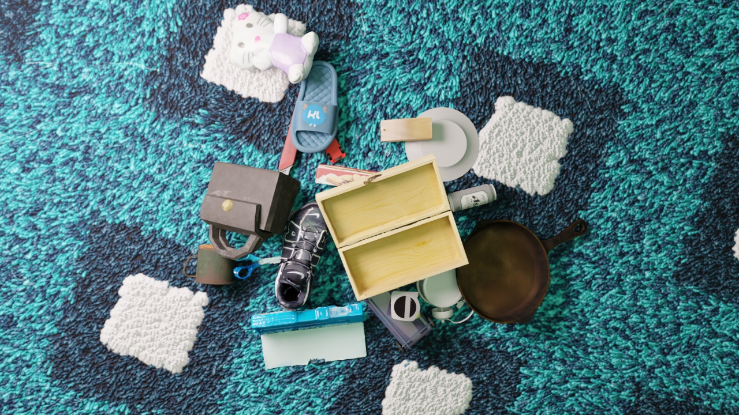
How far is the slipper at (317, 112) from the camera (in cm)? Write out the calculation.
Opposite edges: (319, 60), (312, 153)
True size parallel to the image plane: about 20.5 cm
Size in the image = sqrt((319 - 312)^2 + (153 - 60)^2) = 93 px
Focal length: about 530 px
Depth = focal length * true size / size in the image = 530 * 20.5 / 93 = 116.8 cm
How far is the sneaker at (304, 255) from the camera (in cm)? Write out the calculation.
Opposite edges: (316, 202), (284, 308)
True size parallel to the image plane: about 23.7 cm
Size in the image = sqrt((316 - 284)^2 + (308 - 202)^2) = 111 px
Depth = focal length * true size / size in the image = 530 * 23.7 / 111 = 113.2 cm
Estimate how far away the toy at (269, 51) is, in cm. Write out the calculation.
Opposite edges: (232, 27), (316, 52)
True size parallel to the image plane: about 19.2 cm
Size in the image = sqrt((316 - 232)^2 + (52 - 27)^2) = 88 px
Depth = focal length * true size / size in the image = 530 * 19.2 / 88 = 115.6 cm
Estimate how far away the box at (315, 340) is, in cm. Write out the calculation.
Opposite edges: (251, 327), (363, 313)
True size parallel to the image plane: about 25.7 cm
Size in the image = sqrt((363 - 251)^2 + (327 - 313)^2) = 113 px
Depth = focal length * true size / size in the image = 530 * 25.7 / 113 = 120.5 cm
